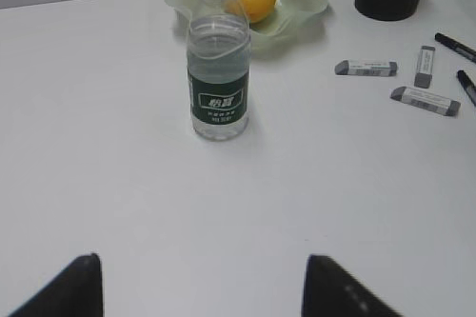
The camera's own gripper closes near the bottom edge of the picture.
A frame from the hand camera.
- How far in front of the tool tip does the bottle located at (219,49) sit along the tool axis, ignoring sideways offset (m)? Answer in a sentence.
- Moving straight along its axis, the tool tip reaches the level of the bottle located at (219,49) after 0.314 meters.
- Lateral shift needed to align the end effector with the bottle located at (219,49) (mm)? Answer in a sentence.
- Measured sideways from the fingers, the position of the bottle located at (219,49) is 20 millimeters to the right.
